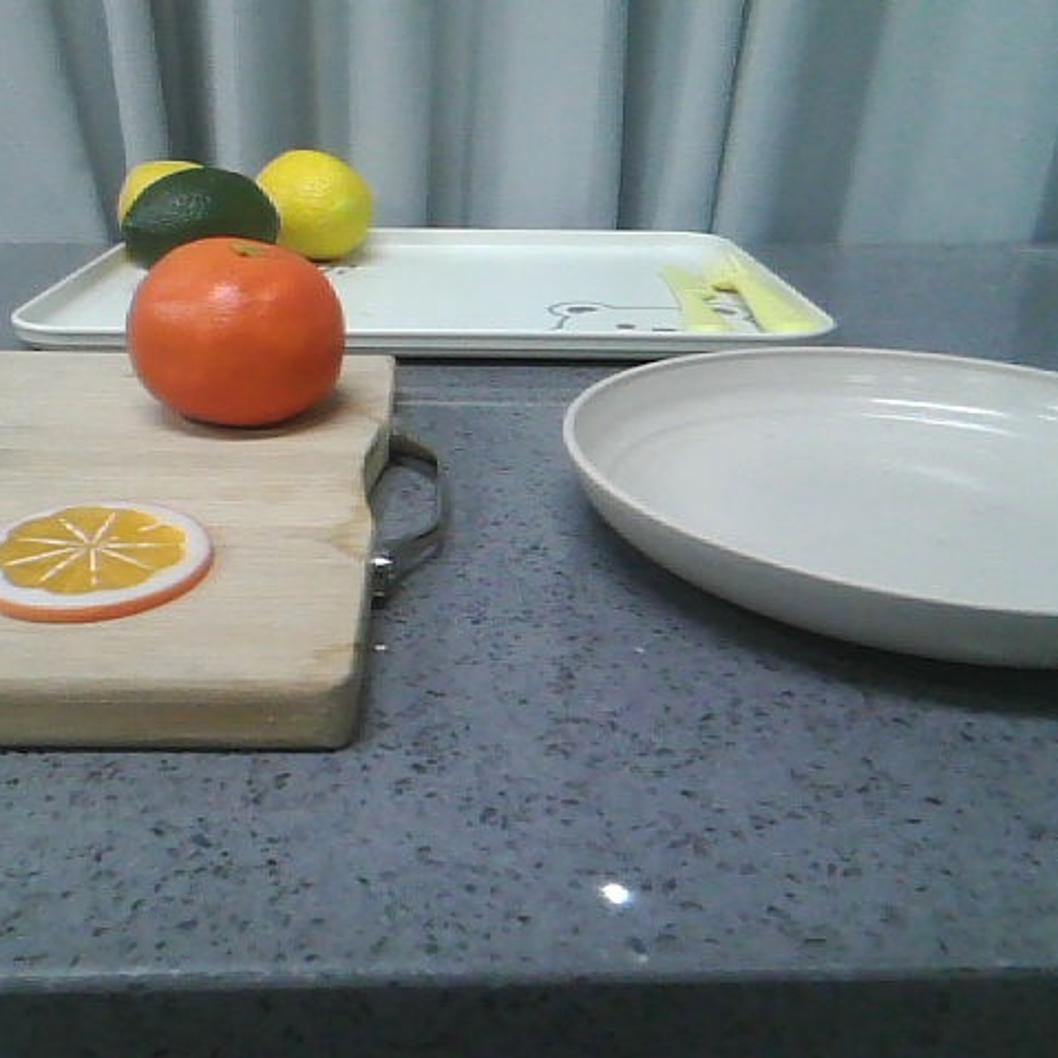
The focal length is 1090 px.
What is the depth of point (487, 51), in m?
0.755
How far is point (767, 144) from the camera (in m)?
0.740
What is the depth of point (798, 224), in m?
0.794
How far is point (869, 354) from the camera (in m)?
0.395
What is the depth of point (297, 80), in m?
0.797
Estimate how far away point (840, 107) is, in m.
0.779
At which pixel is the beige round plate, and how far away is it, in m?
(1019, 471), 0.354 m
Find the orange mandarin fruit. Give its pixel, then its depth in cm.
(228, 332), 32.8 cm
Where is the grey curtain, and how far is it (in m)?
(767, 124), 0.735 m
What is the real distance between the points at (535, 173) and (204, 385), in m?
0.481
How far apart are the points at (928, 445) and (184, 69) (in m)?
0.642
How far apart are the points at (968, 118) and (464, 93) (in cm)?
35.3
